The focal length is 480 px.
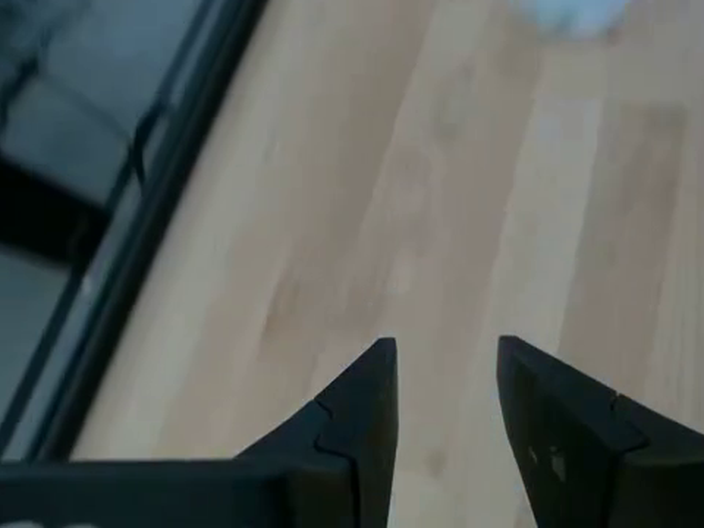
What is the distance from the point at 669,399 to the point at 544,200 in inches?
5.21

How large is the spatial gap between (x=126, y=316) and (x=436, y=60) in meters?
0.300

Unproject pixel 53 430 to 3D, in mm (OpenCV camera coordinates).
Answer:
(-205, 115, 346)

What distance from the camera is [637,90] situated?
28.8cm

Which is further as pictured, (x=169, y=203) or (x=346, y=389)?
(x=169, y=203)

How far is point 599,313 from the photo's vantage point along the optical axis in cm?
25.5

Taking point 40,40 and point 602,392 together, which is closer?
point 602,392

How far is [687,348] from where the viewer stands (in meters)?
0.233

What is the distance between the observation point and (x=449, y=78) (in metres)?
0.342

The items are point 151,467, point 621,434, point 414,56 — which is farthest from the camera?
point 414,56

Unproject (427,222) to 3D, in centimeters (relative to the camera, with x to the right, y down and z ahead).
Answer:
(5.0, -2.8, 31.1)

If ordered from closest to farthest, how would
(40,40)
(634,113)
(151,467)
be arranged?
1. (151,467)
2. (634,113)
3. (40,40)

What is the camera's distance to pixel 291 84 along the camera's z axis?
395 millimetres

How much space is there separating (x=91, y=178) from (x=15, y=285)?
1.444 ft

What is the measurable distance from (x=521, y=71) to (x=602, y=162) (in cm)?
9.1

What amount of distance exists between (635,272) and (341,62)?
0.887 feet

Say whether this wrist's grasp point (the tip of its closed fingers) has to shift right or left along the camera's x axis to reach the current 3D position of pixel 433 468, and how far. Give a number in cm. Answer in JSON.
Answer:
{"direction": "right", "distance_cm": 2.5}

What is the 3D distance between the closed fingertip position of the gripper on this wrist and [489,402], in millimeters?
174

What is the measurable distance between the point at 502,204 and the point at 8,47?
8.470ft

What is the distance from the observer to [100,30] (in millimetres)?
2012

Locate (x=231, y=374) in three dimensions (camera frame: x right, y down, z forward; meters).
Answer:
(-0.080, 0.075, 0.328)

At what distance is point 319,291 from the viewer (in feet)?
1.064

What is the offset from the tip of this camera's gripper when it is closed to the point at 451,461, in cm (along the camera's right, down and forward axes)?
(3.4, 9.0, 15.2)

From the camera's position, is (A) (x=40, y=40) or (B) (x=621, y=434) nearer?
(B) (x=621, y=434)

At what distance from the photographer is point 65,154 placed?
1.832 m

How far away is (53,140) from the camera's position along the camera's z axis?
1883 mm

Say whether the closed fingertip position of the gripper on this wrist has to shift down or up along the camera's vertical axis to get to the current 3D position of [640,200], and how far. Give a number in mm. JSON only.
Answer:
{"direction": "up", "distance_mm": 59}
